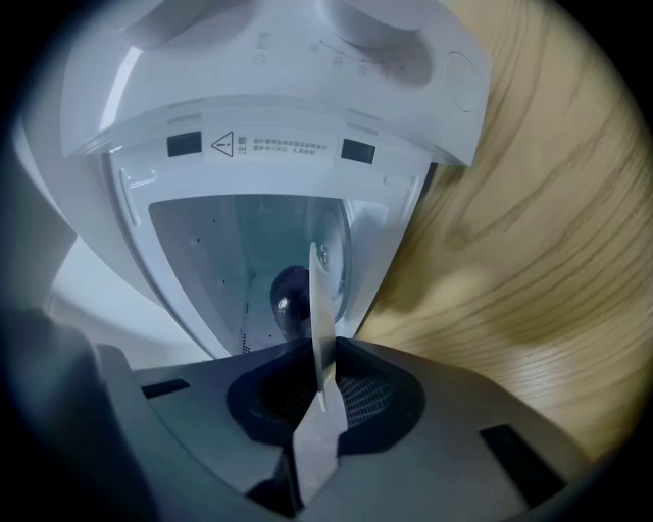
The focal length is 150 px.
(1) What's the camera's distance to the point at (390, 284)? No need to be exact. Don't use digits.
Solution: One hundred ninety-five millimetres
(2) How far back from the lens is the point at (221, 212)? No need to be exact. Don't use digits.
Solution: Two hundred forty-four millimetres
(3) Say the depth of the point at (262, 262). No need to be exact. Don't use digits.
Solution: Four hundred three millimetres
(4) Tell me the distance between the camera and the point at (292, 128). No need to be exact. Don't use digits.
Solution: Sixty-eight millimetres
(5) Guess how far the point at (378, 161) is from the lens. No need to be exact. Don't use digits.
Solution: Ninety-four millimetres
